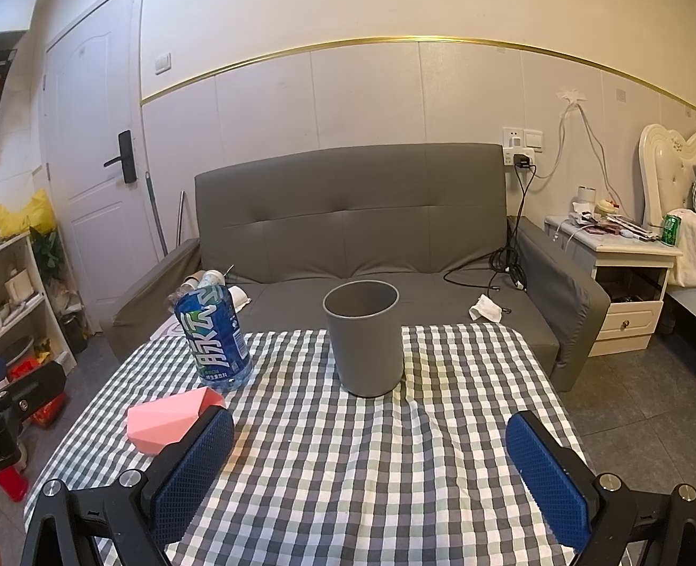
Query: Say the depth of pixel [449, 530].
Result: Roughly 173 millimeters.
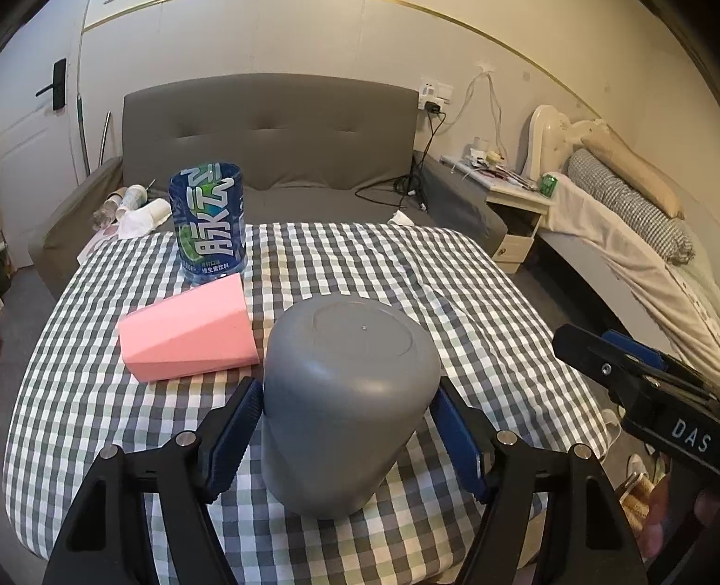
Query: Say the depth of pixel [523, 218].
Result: Roughly 1296 millimeters.
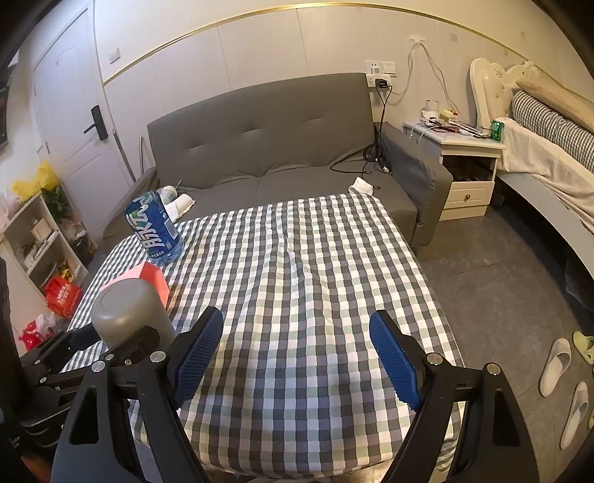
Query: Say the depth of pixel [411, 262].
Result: Roughly 261 millimeters.
